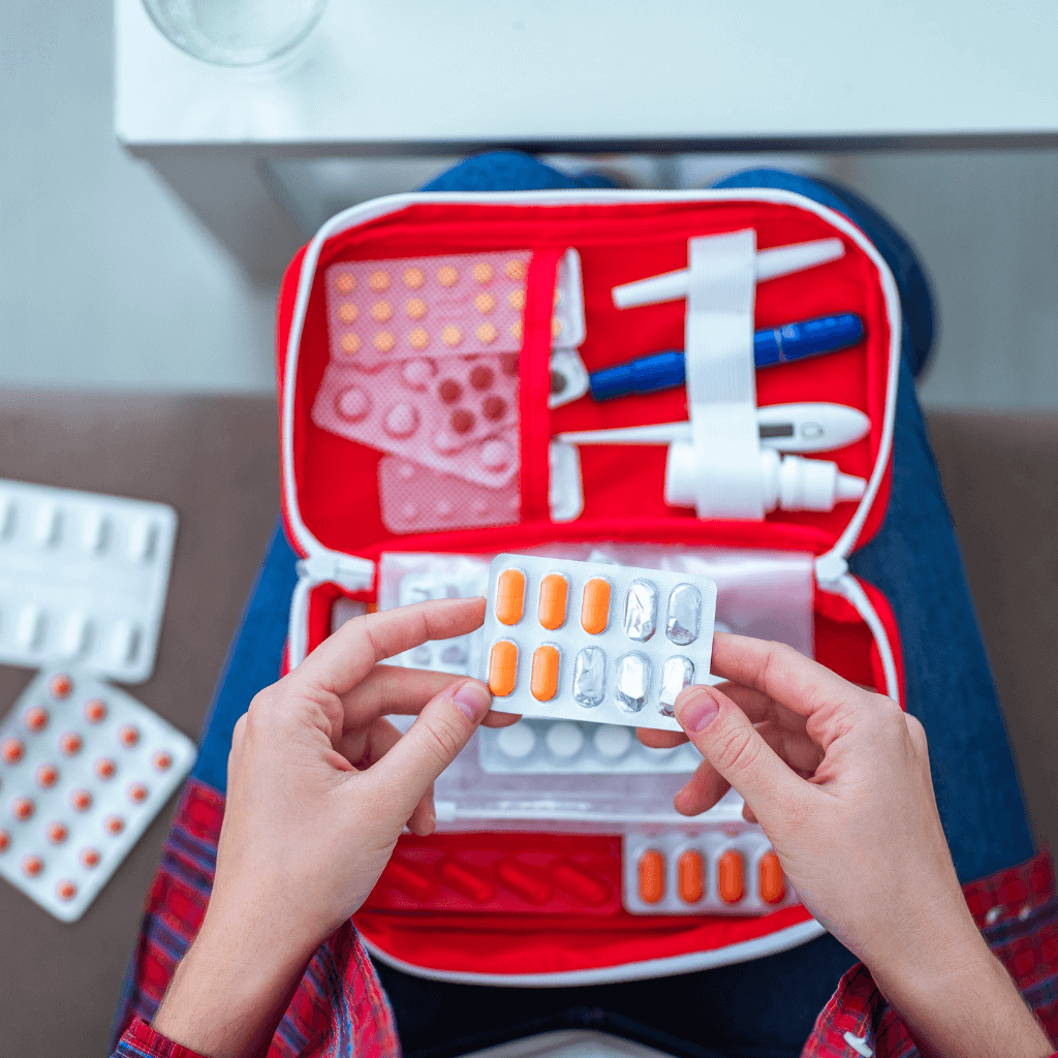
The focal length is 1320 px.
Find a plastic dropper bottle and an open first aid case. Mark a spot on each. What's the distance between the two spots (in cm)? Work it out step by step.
Plastic dropper bottle: pixel (775, 481), depth ≈ 53.9 cm
Open first aid case: pixel (505, 494), depth ≈ 56.2 cm
Difference across the image ≈ 11.0 cm
Depth difference = 56.2 - 53.9 = 2.3 cm
Distance = √(difference across the image² + depth difference²) = √(11.0² + 2.3²) = 11.2 cm
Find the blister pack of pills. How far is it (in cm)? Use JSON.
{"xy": [441, 306], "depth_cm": 55.7}
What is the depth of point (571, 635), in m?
0.491
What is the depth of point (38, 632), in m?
0.649
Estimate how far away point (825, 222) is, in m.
0.539
